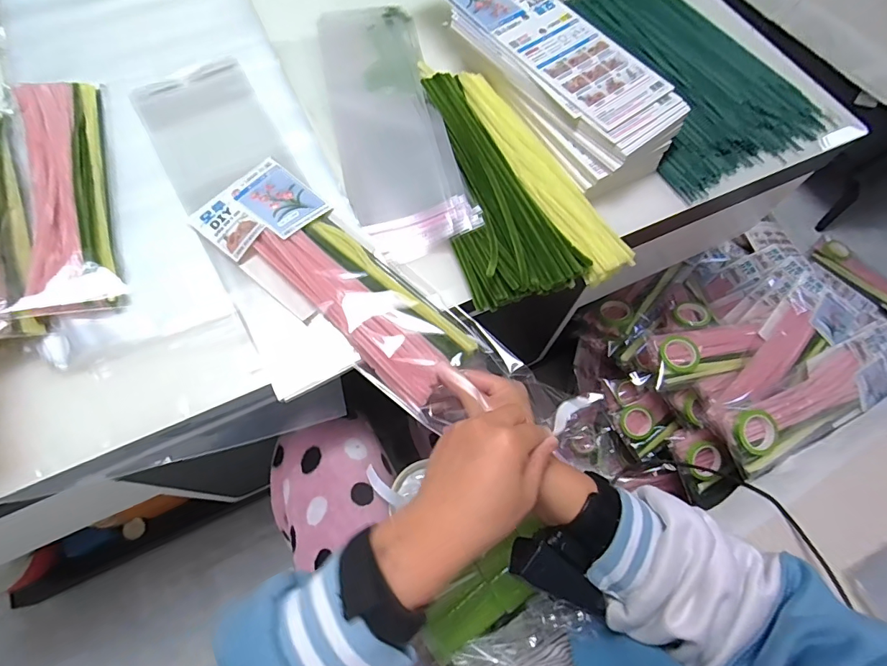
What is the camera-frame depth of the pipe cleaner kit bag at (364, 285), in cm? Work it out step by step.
Edges: (212, 199), (463, 416)
Physical span parallel to the image plane: about 32.4 cm
Apparent span = sqrt((463 - 212)^2 + (416 - 199)^2) = 332 px
Focal length: about 450 px
Depth = focal length * physical span / apparent span = 450 * 32.4 / 332 = 43.9 cm
